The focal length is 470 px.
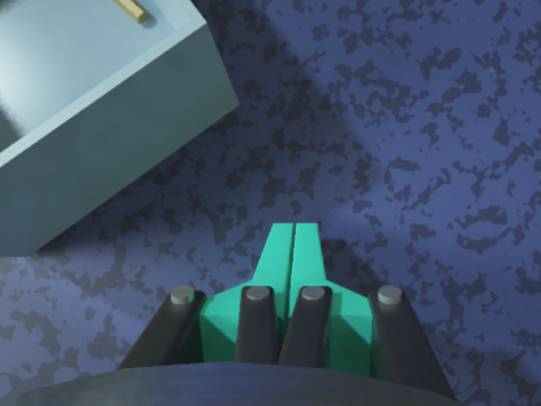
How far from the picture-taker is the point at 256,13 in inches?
5.89

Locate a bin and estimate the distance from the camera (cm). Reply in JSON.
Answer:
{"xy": [17, 76], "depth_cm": 14.9}

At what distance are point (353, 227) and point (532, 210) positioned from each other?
0.06 m

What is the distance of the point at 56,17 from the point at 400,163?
0.12m

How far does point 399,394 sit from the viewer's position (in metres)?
0.03

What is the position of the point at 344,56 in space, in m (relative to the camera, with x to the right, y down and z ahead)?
(0.024, -0.046, 0.146)

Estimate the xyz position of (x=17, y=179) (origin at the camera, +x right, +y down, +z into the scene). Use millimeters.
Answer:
(-52, -5, 102)

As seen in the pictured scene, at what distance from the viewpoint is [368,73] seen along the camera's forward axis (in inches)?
5.73

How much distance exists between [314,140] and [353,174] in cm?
1.6

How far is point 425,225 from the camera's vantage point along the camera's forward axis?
140 mm

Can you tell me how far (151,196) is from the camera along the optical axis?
14.6 cm

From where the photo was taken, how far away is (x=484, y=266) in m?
0.14

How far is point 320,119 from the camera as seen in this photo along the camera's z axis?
0.476 feet

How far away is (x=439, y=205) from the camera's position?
0.460 feet
